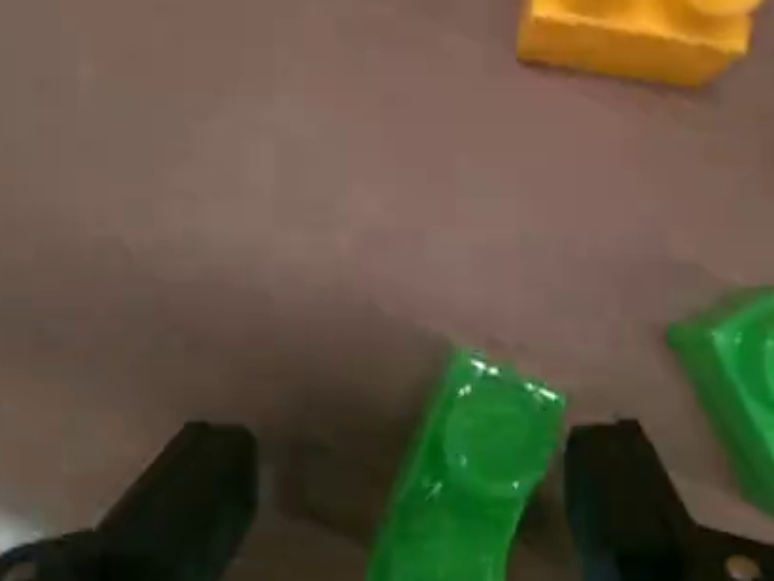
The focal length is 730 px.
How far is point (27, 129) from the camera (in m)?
0.223
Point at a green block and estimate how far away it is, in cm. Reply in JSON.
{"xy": [466, 511], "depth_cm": 17.2}
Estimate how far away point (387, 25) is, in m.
0.237
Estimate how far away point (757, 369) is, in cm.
18.3
